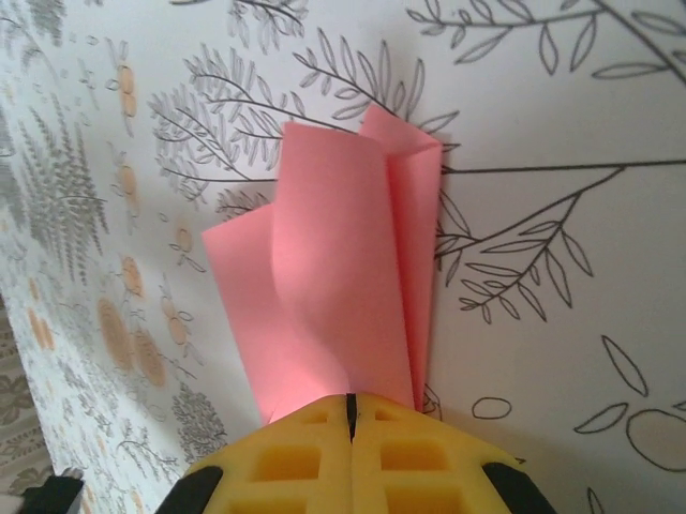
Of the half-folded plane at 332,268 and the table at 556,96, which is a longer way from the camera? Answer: half-folded plane
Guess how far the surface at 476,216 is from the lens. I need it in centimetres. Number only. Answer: 7.0
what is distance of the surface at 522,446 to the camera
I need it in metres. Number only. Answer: 0.074
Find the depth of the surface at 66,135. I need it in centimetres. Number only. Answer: 19.4
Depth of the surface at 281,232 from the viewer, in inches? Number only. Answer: 3.2
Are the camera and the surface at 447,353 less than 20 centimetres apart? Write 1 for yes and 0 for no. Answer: 1
